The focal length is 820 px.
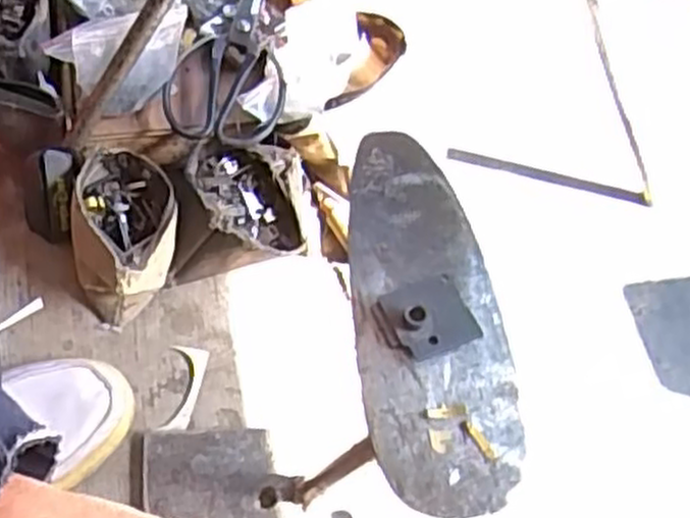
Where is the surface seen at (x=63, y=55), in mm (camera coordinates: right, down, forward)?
(-193, -140, 546)

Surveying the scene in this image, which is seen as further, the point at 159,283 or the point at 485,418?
the point at 159,283

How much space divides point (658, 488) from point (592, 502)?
51mm

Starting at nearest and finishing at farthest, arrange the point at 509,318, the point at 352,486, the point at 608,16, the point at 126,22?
the point at 126,22 → the point at 352,486 → the point at 509,318 → the point at 608,16

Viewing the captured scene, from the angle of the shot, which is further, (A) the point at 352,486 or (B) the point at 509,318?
(B) the point at 509,318

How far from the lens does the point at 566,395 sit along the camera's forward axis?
63.6cm

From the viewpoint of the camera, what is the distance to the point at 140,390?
0.608m

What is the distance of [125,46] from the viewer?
21.08 inches

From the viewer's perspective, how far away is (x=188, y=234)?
1.978ft

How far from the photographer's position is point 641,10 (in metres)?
0.790

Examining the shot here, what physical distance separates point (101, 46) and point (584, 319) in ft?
1.377

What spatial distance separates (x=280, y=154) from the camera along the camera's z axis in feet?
2.037

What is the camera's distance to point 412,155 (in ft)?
1.100

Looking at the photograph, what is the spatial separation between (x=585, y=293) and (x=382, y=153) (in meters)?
0.391

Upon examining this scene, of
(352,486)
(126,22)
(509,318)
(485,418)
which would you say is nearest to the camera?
(485,418)

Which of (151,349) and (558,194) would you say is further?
(558,194)

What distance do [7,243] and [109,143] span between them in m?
0.117

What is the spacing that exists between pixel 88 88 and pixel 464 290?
37.6 centimetres

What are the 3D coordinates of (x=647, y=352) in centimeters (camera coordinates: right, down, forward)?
(23.4, 7.2, 66.0)

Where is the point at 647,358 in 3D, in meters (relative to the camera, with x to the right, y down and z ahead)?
(0.233, 0.077, 0.658)

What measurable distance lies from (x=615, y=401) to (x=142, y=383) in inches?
14.08

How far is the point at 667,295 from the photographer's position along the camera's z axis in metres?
0.676

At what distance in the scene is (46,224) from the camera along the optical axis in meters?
0.630
